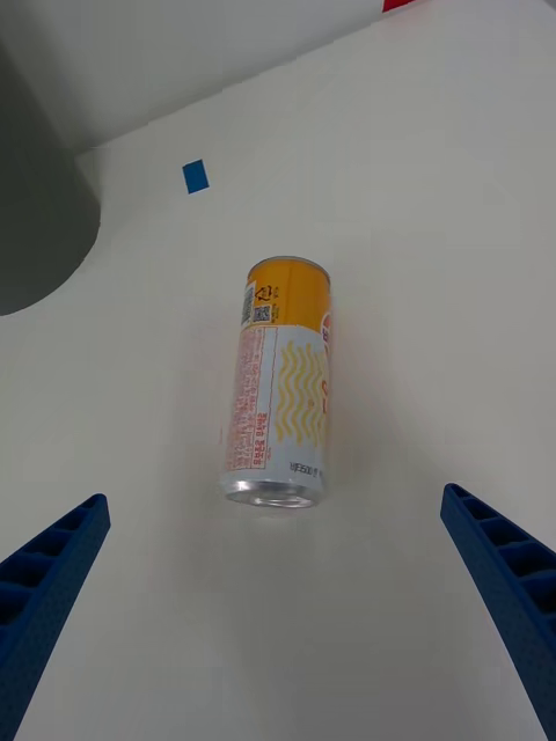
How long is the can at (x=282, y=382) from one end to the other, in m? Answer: Around 0.139 meters.
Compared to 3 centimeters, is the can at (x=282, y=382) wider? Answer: Yes.
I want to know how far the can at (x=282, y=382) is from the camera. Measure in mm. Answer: Around 229 millimeters.
